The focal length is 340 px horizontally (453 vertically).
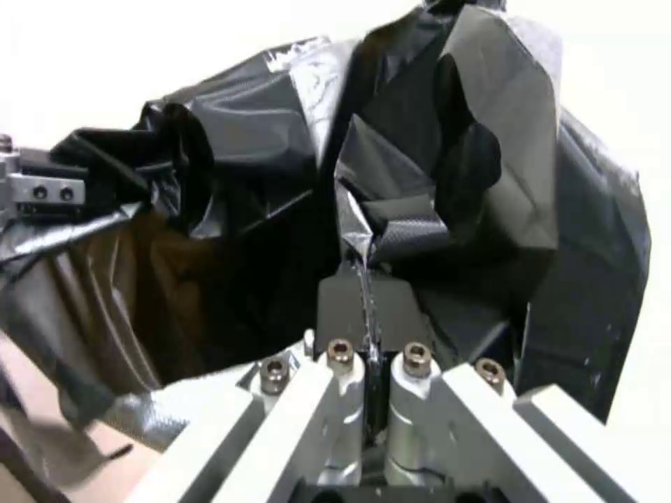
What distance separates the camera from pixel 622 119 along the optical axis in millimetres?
222

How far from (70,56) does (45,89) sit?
66mm

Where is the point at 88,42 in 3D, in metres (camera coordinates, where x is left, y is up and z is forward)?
(0.309, 0.196, 0.416)

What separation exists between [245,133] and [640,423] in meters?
0.31

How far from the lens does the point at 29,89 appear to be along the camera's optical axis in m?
0.47

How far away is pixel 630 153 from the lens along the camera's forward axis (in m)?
0.22

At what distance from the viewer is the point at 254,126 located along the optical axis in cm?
16.9

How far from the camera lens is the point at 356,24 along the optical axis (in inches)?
11.35

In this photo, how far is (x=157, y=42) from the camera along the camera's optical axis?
0.37m

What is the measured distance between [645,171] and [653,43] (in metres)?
0.06

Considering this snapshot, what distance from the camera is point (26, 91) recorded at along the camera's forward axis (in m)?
0.47

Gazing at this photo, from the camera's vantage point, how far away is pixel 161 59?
1.230 ft

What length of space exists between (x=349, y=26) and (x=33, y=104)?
475 mm

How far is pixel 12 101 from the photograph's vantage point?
490 mm

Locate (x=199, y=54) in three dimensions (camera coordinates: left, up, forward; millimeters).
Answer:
(145, 157, 354)

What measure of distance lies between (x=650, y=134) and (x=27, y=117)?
0.70m

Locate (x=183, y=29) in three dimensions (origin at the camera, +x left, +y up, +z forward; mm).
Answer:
(164, 179, 358)
